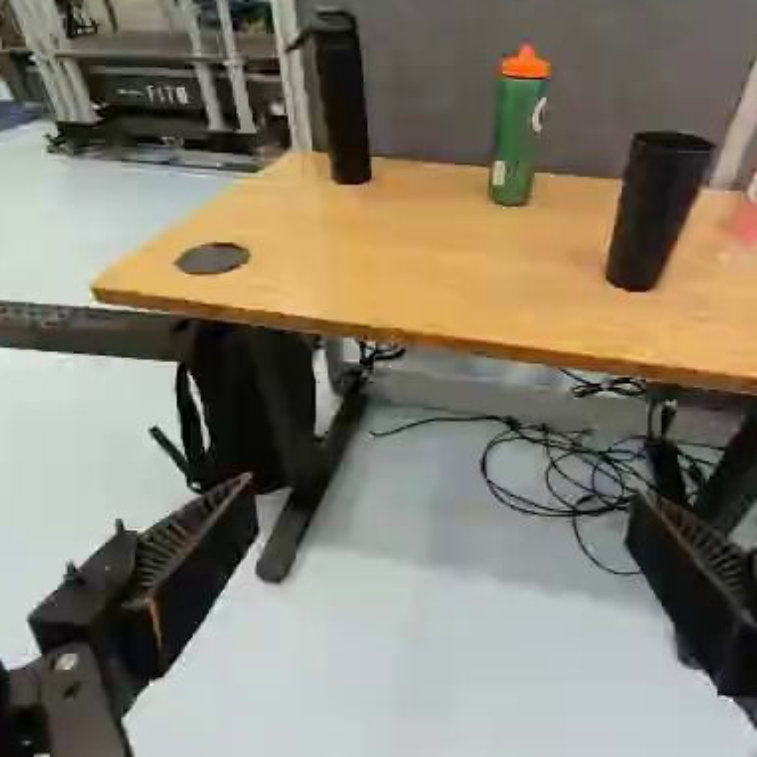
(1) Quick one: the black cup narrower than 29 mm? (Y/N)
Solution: N
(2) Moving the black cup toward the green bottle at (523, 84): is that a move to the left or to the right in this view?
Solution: left
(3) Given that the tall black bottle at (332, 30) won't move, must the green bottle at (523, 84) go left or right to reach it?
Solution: left
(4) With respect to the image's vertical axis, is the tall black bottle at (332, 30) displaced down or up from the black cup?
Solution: up
